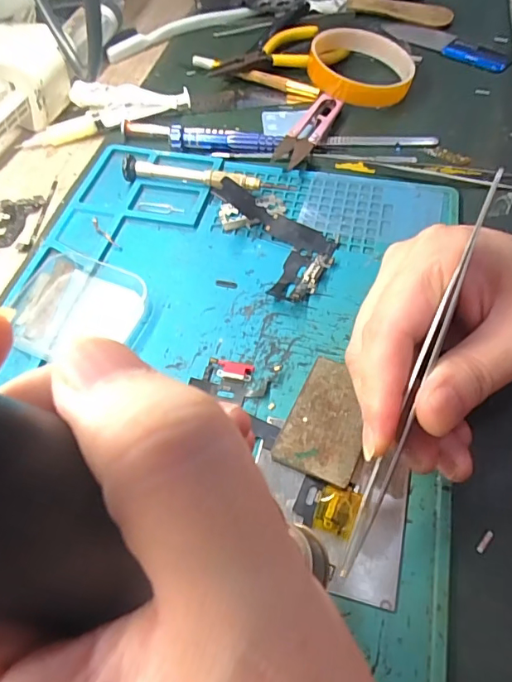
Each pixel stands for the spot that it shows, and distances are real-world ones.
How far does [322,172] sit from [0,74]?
0.801ft

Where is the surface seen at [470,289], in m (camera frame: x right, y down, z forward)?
(0.081, -0.020, 0.184)

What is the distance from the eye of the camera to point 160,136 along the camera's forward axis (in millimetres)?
360

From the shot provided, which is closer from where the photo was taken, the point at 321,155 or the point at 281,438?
the point at 281,438

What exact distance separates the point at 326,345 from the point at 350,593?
0.12m

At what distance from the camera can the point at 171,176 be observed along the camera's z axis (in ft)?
1.06

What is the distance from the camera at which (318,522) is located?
20.3 centimetres

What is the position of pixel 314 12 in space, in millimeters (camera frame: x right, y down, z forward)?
(53, -301, 448)

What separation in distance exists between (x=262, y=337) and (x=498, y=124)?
250 mm

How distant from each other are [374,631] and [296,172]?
0.887ft

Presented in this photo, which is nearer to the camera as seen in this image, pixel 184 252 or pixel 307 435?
pixel 307 435

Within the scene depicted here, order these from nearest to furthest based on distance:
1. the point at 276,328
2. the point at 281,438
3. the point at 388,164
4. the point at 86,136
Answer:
the point at 281,438 → the point at 276,328 → the point at 388,164 → the point at 86,136

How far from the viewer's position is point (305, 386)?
0.24 m

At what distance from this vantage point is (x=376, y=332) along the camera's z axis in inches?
7.06

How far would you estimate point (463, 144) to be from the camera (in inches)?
13.57

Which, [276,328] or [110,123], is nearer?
[276,328]

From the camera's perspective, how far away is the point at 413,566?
19.2 centimetres

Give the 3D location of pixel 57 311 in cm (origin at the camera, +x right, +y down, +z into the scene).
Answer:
(-11.1, -1.6, 26.6)

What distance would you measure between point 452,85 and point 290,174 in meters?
0.17

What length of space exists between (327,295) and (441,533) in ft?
0.44

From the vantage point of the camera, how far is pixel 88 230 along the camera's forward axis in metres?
0.31

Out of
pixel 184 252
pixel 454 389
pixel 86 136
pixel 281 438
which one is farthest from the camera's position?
pixel 86 136

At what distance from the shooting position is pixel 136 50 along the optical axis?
0.44m
